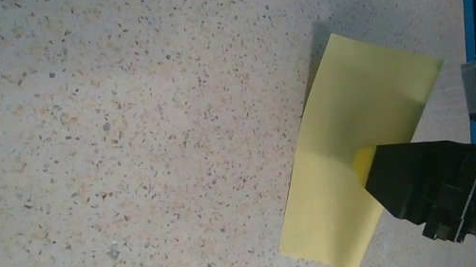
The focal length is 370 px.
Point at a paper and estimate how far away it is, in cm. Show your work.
Position in the image: (371, 89)
Edges: (310, 258), (386, 48)
Apparent span = √((386 - 310)² + (258 - 48)²) = 223 px
True span ≈ 19.2 cm
Distance from the camera = focal length × true span / apparent span = 370 × 19.2 / 223 = 31.9 cm
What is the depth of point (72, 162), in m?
0.198
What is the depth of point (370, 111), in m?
0.311
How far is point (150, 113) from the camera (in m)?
0.230
